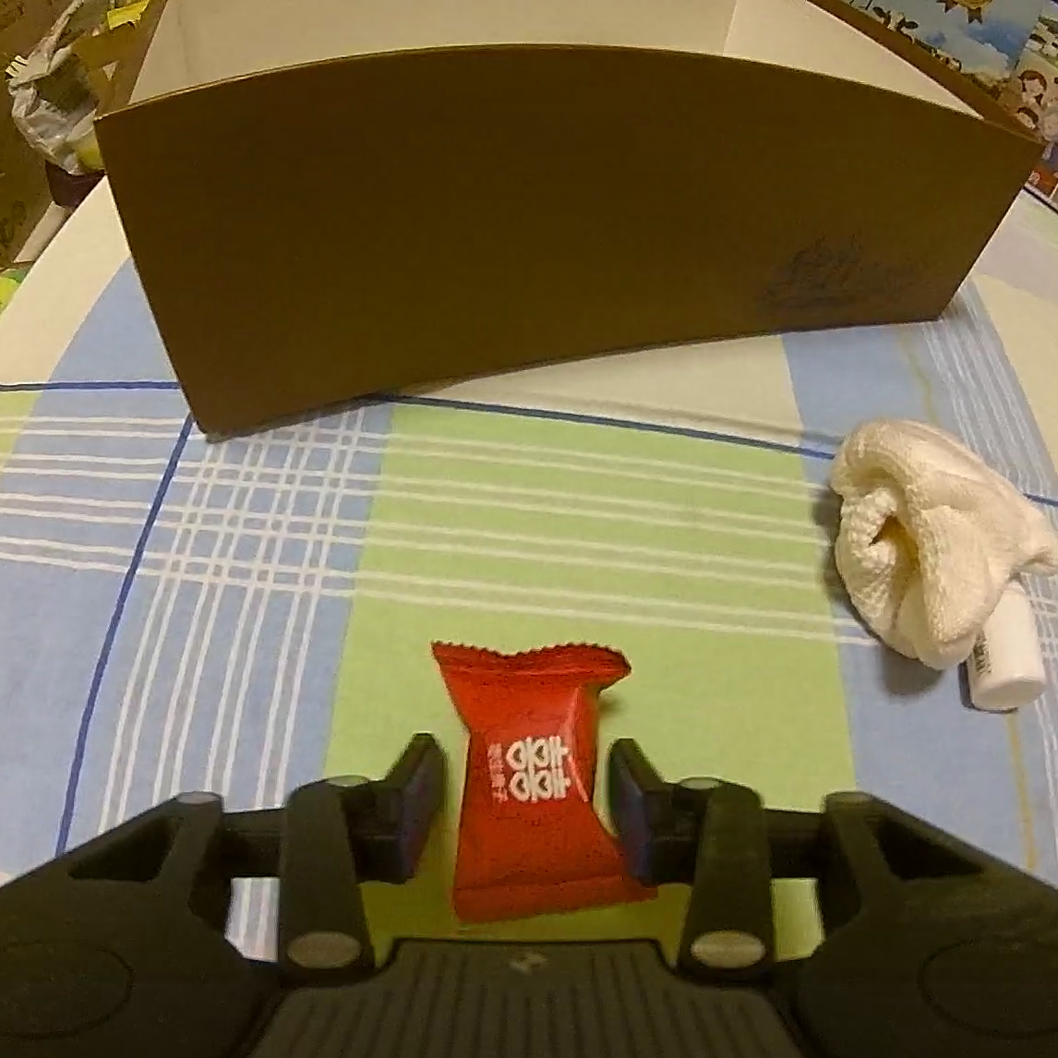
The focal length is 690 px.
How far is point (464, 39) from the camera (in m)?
0.305
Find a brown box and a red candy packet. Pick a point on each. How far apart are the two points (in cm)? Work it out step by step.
Brown box: pixel (394, 193), depth ≈ 15.5 cm
Red candy packet: pixel (533, 839), depth ≈ 13.7 cm
Gap in the image plane ≈ 15.8 cm
Depth gap = 15.5 − 13.7 = 1.8 cm
Straight-line distance = √(gap in the image plane² + depth gap²) = √(15.8² + 1.8²) = 15.9 cm
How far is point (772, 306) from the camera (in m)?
0.247
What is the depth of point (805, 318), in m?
0.260
